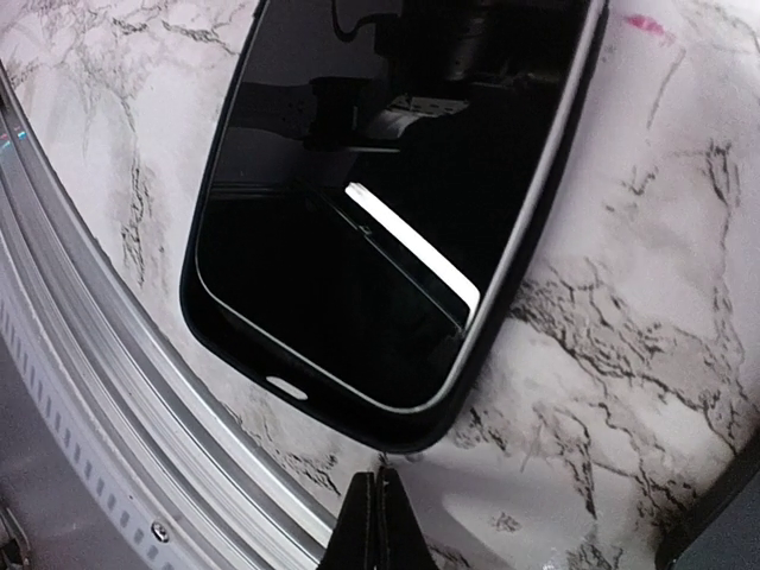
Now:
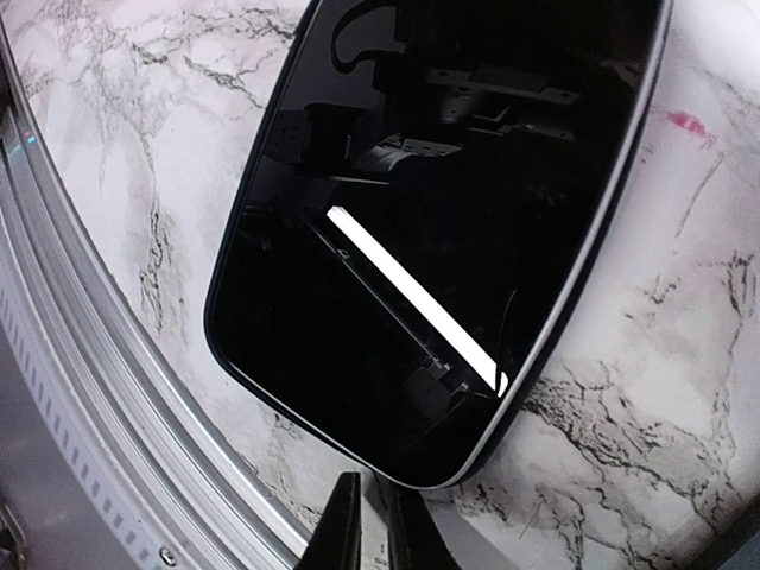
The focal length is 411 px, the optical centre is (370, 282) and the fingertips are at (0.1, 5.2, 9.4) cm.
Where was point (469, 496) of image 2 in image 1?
[462, 424]
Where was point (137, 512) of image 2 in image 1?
[127, 487]
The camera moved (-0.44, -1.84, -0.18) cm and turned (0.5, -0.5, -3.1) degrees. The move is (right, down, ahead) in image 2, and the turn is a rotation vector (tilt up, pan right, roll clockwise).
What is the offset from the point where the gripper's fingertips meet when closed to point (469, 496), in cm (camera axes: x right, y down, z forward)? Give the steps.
Match in image 1: (462, 424)
Lens distortion: too large to triangulate
Estimated depth ≈ 8.8 cm
Right of the camera ≈ 2.4 cm
Down from the camera ≈ 5.2 cm
From the fingertips = (right, down, depth) - fingertips = (2.4, 5.2, 8.8) - (0.1, 5.2, 9.4) = (2.3, 0.0, -0.6) cm
Between the fingers? maybe
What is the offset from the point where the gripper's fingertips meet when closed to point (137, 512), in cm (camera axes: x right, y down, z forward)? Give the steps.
Match in image 1: (127, 487)
Lens distortion: too large to triangulate
Estimated depth ≈ 14.6 cm
Right of the camera ≈ -10.7 cm
Down from the camera ≈ 10.5 cm
From the fingertips = (right, down, depth) - fingertips = (-10.7, 10.5, 14.6) - (0.1, 5.2, 9.4) = (-10.8, 5.3, 5.2) cm
Between the fingers? no
